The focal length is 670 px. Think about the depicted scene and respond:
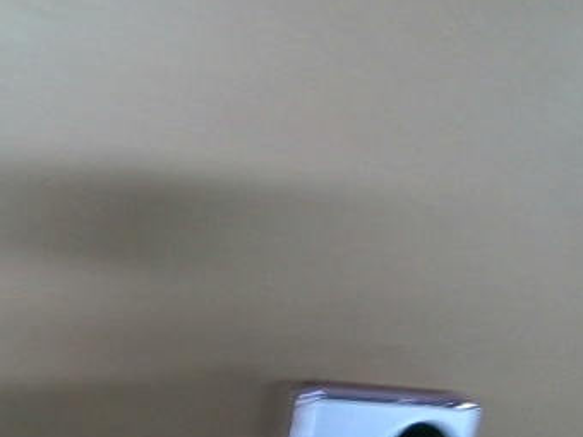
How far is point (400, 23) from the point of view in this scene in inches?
9.96

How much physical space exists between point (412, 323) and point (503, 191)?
0.064 meters

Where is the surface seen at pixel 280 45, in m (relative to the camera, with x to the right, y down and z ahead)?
(-0.005, -0.062, 0.242)

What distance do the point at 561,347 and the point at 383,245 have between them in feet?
0.320

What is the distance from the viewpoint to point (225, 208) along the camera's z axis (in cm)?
24.8

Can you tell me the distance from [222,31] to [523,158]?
0.428ft

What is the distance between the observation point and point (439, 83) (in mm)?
262

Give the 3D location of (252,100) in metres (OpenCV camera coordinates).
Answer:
(-0.014, -0.043, 0.243)

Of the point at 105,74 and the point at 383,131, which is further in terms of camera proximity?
the point at 383,131

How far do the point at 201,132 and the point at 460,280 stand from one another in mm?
123

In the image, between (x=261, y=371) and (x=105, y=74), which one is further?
(x=261, y=371)

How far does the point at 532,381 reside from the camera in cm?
30.2

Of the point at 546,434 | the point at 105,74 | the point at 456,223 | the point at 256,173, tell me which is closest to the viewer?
the point at 105,74

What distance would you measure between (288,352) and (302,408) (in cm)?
2.5

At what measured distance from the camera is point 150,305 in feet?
0.810

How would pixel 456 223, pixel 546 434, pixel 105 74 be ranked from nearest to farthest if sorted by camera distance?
pixel 105 74
pixel 456 223
pixel 546 434

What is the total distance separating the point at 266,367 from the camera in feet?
0.871

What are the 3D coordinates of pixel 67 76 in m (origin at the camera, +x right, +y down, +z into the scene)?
(-0.077, -0.049, 0.223)

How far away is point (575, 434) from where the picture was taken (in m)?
0.315

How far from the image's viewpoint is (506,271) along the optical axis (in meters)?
0.287

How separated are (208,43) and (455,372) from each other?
0.170 m

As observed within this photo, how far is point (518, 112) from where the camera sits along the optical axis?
10.79 inches

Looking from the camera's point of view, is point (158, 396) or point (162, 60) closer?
point (162, 60)
